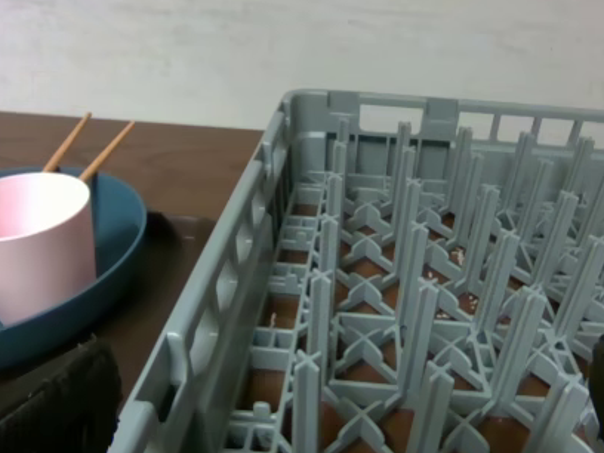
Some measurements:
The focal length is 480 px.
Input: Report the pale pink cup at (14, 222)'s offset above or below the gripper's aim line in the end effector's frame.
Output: 6.6 cm down
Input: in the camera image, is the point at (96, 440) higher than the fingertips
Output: No
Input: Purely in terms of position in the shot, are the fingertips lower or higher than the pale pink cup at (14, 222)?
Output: Lower
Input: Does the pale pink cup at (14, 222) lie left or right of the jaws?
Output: Left
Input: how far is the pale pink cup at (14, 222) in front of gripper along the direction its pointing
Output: ~19.7 cm
